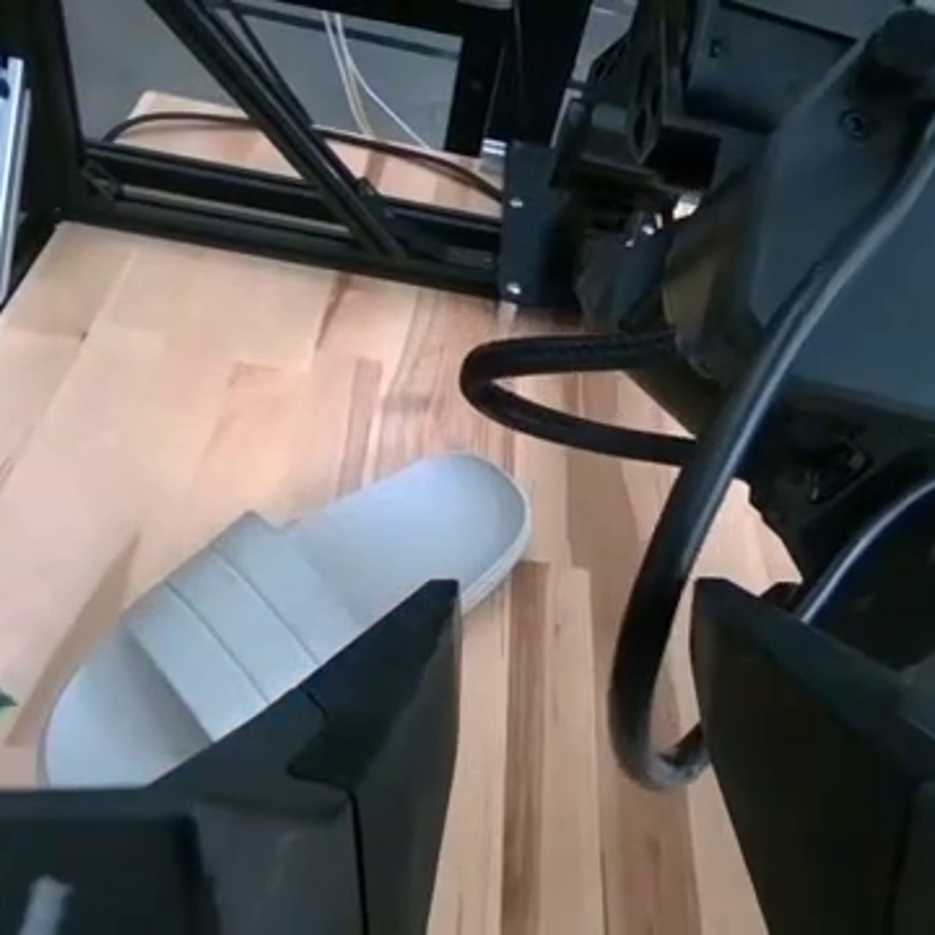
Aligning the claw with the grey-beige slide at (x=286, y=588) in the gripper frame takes 10.5 centimeters to the left and 11.7 centimeters down.
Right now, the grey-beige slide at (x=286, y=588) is 27.1 centimeters from the gripper tips.
